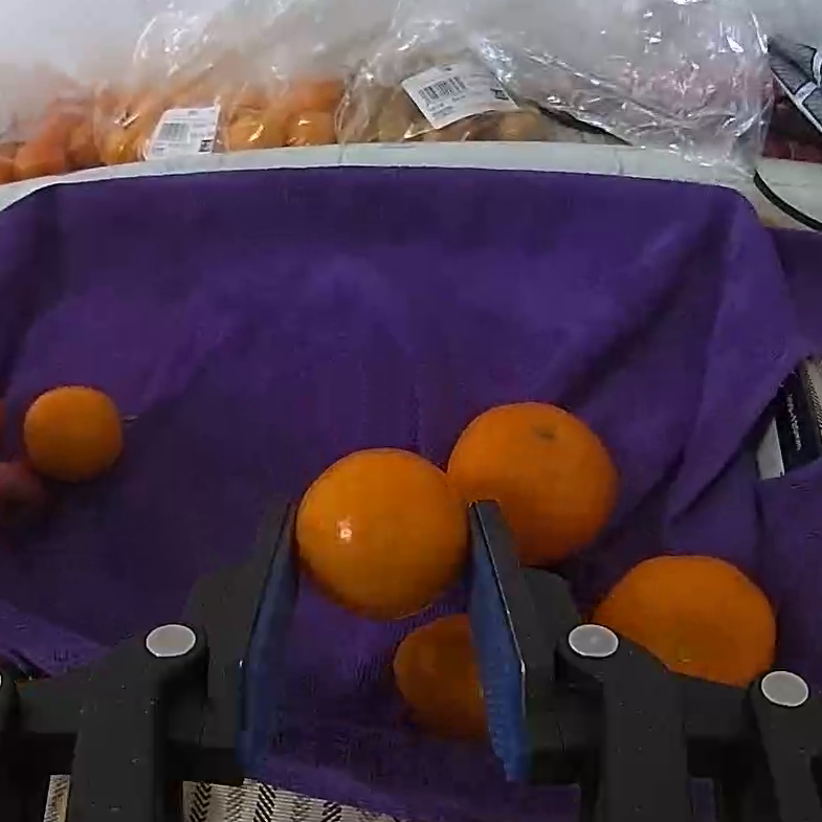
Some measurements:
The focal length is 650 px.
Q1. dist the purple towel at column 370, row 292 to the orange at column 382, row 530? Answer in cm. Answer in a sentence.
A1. Measured in 3D, the distance from the purple towel at column 370, row 292 to the orange at column 382, row 530 is 14.6 cm.

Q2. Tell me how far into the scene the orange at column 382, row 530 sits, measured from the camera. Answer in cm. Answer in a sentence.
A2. Measured from the camera, the orange at column 382, row 530 is 10.3 cm away.

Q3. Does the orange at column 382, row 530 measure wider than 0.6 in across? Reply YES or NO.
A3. YES.

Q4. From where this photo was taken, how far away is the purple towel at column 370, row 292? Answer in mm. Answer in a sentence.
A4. The estimated depth of the purple towel at column 370, row 292 from the camera is 239 mm.

